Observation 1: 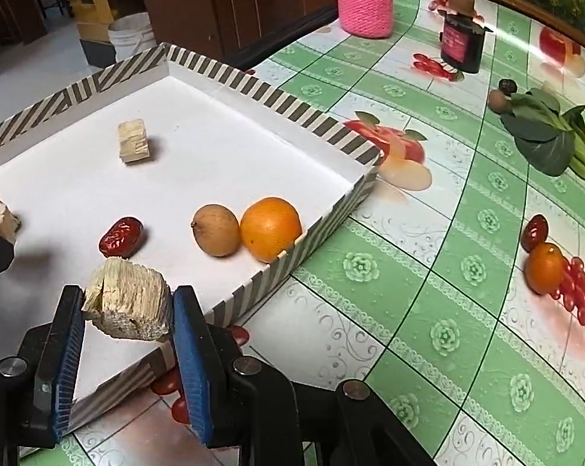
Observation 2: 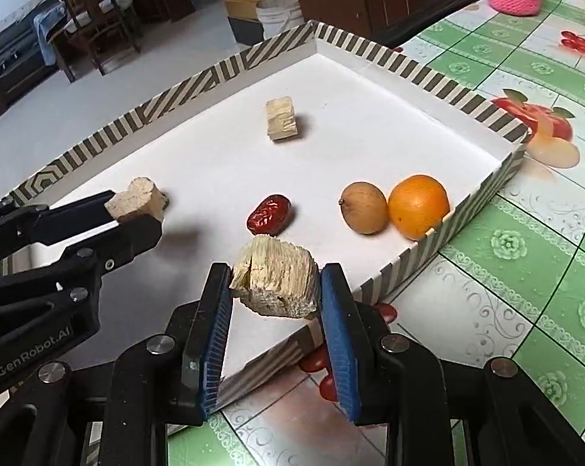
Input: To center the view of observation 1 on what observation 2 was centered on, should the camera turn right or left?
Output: left
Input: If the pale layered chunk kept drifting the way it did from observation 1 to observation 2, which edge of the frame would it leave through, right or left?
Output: right
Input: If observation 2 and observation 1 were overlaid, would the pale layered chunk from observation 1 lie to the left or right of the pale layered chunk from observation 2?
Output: left
